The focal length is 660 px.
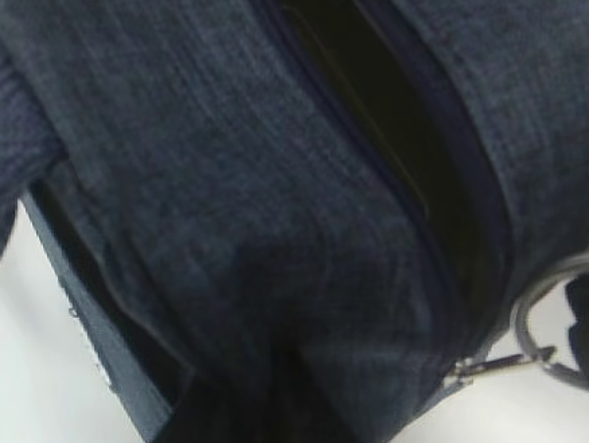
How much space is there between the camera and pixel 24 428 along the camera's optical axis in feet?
0.810

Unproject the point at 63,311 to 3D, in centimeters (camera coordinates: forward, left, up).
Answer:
(26.7, 9.5, -3.7)

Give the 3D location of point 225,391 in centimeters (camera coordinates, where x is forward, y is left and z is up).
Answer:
(10.0, 1.1, -2.6)

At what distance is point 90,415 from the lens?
251mm

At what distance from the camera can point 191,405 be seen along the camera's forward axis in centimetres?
9.4

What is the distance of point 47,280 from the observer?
0.271 metres

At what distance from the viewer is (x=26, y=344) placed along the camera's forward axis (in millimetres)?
260

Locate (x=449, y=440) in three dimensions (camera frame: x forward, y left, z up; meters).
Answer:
(0.252, -0.058, -0.082)

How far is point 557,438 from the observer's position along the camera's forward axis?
0.255 meters

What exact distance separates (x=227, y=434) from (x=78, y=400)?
0.186 meters

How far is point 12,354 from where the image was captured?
257 millimetres

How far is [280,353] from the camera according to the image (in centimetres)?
11.0

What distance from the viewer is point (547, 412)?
258 mm
